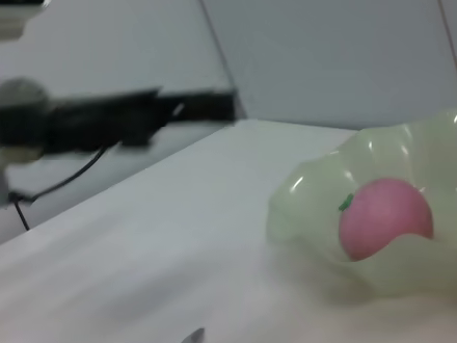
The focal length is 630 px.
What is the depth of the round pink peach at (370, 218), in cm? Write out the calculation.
Actual span ≈ 6.3 cm
Edge pixels: (338, 229), (426, 202)
Span in pixels = sqrt((426 - 338)^2 + (229 - 202)^2) = 92 px
Depth = focal length * actual span / span in pixels = 630 * 6.3 / 92 = 43.1 cm
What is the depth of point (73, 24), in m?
0.87
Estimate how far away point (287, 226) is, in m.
0.49
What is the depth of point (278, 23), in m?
0.80
